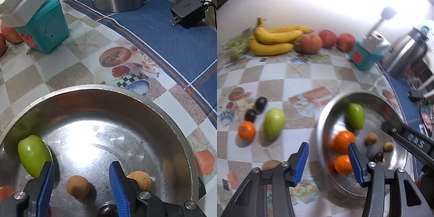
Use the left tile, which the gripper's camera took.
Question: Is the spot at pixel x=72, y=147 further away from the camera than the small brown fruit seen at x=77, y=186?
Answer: Yes

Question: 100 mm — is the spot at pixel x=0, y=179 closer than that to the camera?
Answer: No

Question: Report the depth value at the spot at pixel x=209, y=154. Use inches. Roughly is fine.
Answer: That's 6 in.

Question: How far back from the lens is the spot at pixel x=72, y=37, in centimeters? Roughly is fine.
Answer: About 28 cm from the camera.

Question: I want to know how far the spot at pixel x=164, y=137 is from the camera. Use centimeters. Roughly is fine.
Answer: About 16 cm from the camera.

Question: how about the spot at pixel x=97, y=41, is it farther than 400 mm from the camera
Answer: No

